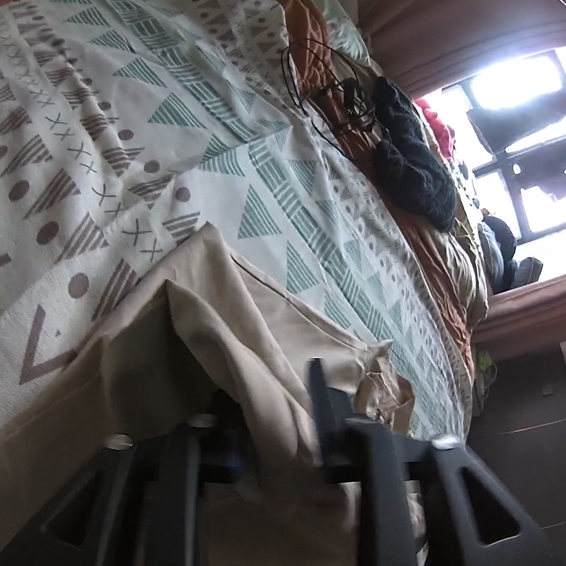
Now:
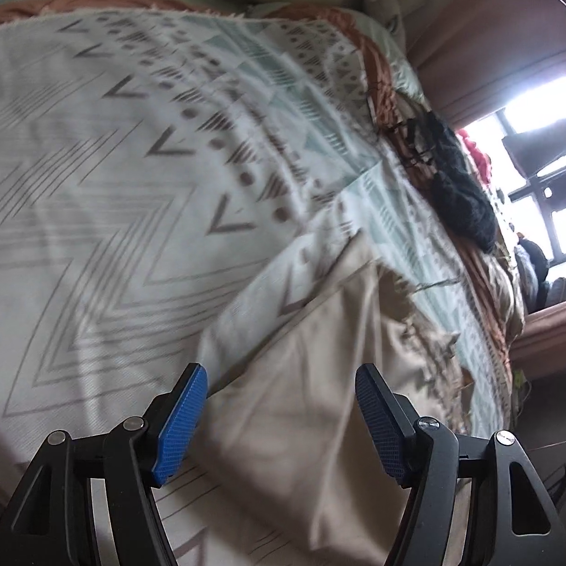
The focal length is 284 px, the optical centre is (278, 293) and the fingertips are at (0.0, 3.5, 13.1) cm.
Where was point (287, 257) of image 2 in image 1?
[35, 297]
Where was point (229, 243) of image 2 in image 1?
out of view
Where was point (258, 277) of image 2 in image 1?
out of view
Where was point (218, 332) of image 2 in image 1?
out of view
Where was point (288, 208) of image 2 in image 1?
[62, 219]
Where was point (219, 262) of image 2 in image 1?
out of view
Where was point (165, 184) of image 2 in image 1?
out of view
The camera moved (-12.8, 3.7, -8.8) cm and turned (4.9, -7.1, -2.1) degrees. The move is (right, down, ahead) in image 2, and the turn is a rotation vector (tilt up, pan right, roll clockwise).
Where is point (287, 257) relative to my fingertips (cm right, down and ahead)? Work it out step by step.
Same point in image 1: (35, 297)
Lens distortion: too large to triangulate
Estimated depth ≈ 21.9 cm
Right of the camera = (x − centre x) × depth ÷ focal length = (287 − 278) × 21.9 ÷ 284 = 0.7 cm
Down from the camera = (y − centre y) × depth ÷ focal length = (257 − 293) × 21.9 ÷ 284 = -2.8 cm
Offset = (right, down, depth) − fingertips = (0.7, -2.8, 21.9) − (0.0, 3.5, 13.1) = (0.7, -6.3, 8.8) cm
Between the fingers? no
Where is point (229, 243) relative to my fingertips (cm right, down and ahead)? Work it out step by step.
Same point in image 1: out of view, so can't triangulate
Estimated depth ≈ 20.0 cm
Right of the camera = (x − centre x) × depth ÷ focal length = (229 − 278) × 20.0 ÷ 284 = -3.5 cm
Down from the camera = (y − centre y) × depth ÷ focal length = (243 − 293) × 20.0 ÷ 284 = -3.5 cm
Offset = (right, down, depth) − fingertips = (-3.5, -3.5, 20.0) − (0.0, 3.5, 13.1) = (-3.5, -7.0, 6.9) cm
Between the fingers? no
